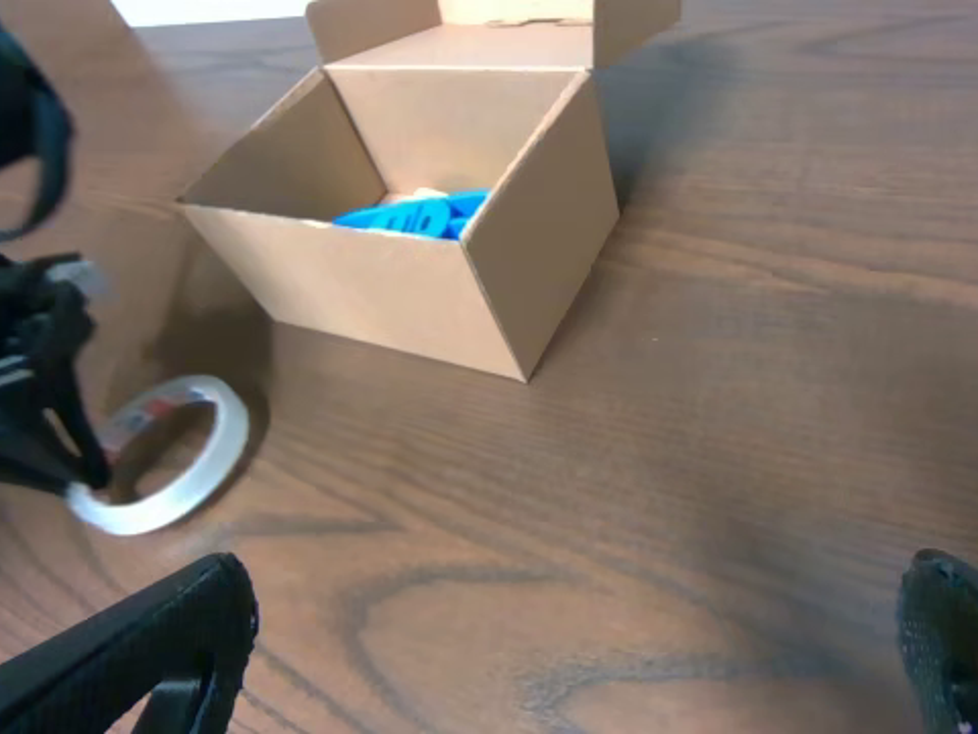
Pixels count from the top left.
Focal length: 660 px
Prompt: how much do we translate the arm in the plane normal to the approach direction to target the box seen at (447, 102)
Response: 77 mm to the left, 49 mm up

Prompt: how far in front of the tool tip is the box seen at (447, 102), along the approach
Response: 355 mm

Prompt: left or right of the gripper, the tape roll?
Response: left

